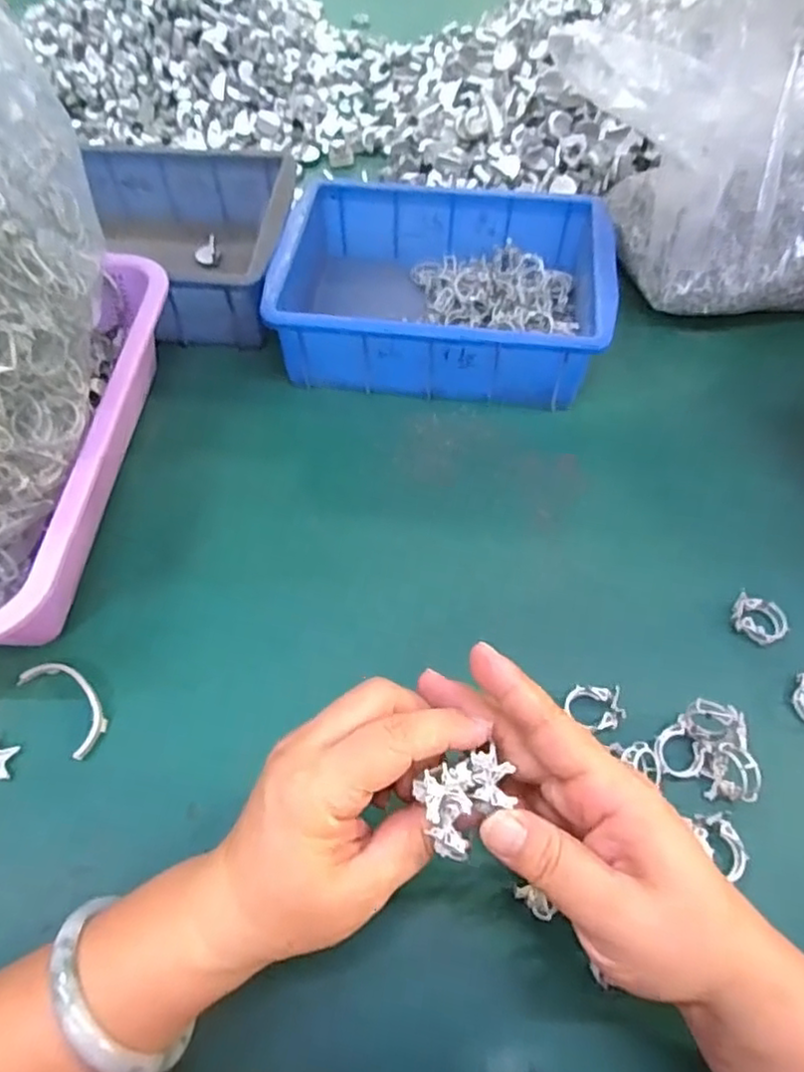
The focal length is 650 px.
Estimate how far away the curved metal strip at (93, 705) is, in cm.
36.3
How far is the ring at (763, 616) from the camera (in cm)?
38.5
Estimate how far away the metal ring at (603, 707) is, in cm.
35.6
